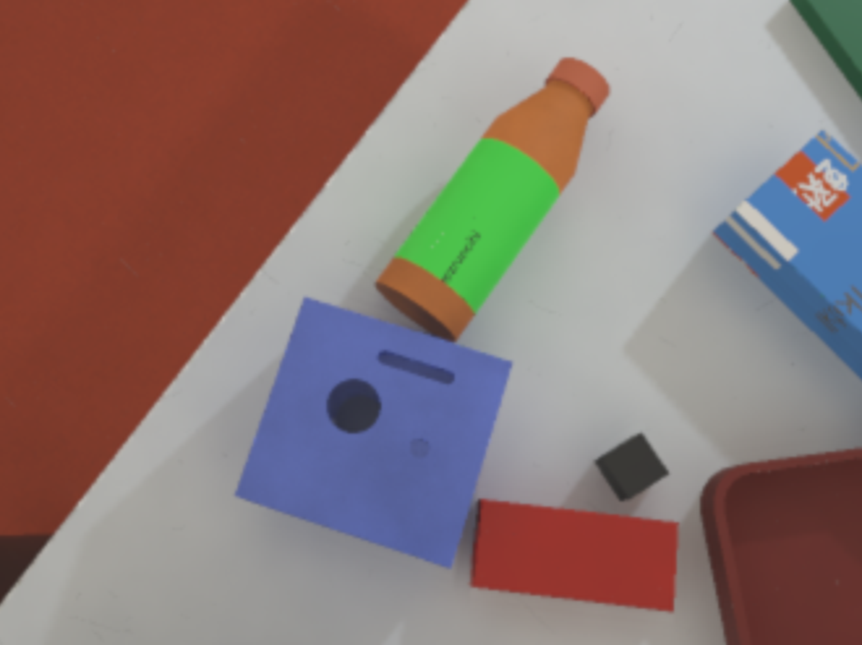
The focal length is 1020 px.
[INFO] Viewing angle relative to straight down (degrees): 11 degrees
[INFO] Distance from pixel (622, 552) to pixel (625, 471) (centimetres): 3.6 centimeters
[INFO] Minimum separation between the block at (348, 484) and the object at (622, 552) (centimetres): 0.5 centimeters
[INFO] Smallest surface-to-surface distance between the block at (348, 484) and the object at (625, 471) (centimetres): 5.2 centimeters
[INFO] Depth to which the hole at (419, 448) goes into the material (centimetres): 0.4 centimeters
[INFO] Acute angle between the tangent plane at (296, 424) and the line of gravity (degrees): 90 degrees
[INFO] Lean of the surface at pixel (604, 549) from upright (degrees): 90 degrees
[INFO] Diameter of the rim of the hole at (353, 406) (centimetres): 2.4 centimeters
